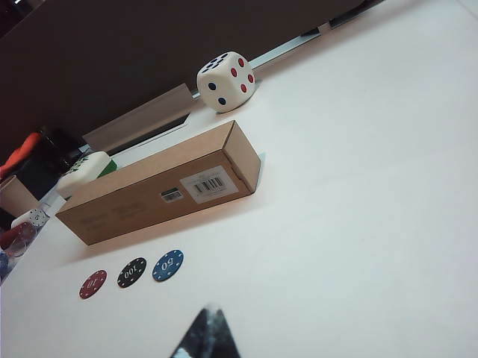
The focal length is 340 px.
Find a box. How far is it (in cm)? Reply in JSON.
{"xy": [208, 171], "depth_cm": 37.5}
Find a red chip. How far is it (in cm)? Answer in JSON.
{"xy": [95, 281], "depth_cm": 41.6}
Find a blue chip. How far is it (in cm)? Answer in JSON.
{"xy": [169, 262], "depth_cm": 36.3}
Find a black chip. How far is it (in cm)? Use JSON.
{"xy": [133, 270], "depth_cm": 39.2}
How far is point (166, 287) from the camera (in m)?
0.337
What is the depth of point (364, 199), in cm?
28.8
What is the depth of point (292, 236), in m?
0.299
